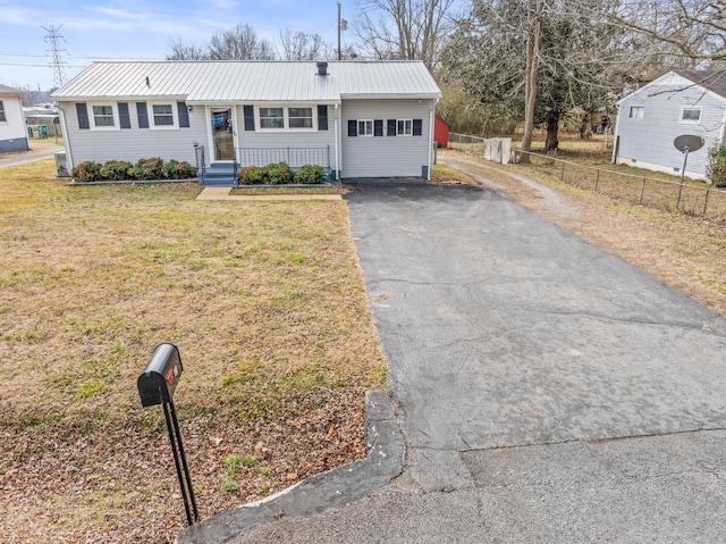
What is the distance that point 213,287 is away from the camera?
7.22 m

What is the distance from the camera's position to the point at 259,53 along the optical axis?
166 feet

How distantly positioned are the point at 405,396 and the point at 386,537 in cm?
164

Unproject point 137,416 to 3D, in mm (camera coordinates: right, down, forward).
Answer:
(-1900, 1216, 4312)

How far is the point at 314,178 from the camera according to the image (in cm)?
1595

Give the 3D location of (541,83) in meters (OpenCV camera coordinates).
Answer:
(8.37, -8.83, 23.95)

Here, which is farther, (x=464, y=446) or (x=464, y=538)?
(x=464, y=446)

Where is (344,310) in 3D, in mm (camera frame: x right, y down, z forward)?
(-237, 488, 6461)

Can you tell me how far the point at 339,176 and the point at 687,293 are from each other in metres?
11.6

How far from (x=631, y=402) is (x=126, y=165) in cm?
1620

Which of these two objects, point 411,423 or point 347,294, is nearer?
point 411,423

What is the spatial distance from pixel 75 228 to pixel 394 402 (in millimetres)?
8917

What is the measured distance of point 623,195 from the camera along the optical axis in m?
15.0

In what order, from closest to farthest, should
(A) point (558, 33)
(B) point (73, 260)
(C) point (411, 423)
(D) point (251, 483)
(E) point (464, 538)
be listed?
(E) point (464, 538), (D) point (251, 483), (C) point (411, 423), (B) point (73, 260), (A) point (558, 33)

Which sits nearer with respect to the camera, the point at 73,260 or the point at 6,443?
the point at 6,443

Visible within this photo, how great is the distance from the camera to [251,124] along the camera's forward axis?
16.3 meters

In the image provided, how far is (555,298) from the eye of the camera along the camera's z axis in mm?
7020

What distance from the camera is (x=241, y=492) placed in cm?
347

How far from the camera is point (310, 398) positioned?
455 cm

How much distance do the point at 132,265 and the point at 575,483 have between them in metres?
7.13

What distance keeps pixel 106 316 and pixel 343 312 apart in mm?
2885

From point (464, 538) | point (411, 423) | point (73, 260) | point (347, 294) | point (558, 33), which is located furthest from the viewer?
point (558, 33)

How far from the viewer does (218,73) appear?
1780 centimetres
